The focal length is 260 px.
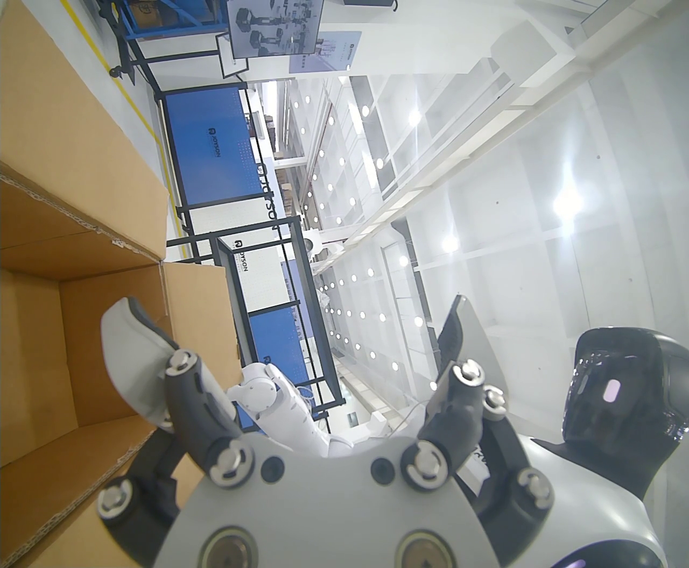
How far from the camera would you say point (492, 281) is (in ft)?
13.563

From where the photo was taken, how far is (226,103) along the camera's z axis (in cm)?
320.5

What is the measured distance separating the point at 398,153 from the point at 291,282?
10.821ft

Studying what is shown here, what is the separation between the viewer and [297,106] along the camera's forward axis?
205.26 inches

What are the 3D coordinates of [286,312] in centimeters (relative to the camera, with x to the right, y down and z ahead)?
(-53.7, 30.0, 322.2)

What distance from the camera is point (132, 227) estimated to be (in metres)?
0.308

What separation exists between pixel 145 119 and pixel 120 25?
839 mm

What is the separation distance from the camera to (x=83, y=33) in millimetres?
1521

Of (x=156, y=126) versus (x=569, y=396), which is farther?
(x=156, y=126)

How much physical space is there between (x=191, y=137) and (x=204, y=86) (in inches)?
28.20

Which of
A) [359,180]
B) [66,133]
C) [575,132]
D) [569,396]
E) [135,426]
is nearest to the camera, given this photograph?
[66,133]

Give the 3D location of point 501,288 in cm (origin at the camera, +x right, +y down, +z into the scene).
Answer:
(275.5, -0.4, 403.9)

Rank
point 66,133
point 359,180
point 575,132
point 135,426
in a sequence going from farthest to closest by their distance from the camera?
point 359,180
point 575,132
point 135,426
point 66,133

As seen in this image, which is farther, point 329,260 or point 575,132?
point 329,260

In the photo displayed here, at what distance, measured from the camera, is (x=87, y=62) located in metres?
1.579

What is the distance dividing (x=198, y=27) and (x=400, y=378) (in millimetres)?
6684

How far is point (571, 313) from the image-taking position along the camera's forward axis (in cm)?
334.7

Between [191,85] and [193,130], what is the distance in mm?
596

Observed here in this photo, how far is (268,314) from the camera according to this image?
318.4 cm

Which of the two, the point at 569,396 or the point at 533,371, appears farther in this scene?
the point at 533,371

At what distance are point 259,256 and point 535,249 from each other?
12.590ft

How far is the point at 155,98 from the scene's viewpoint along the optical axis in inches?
118.72

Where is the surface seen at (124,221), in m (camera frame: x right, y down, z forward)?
(-0.238, -0.078, 0.288)
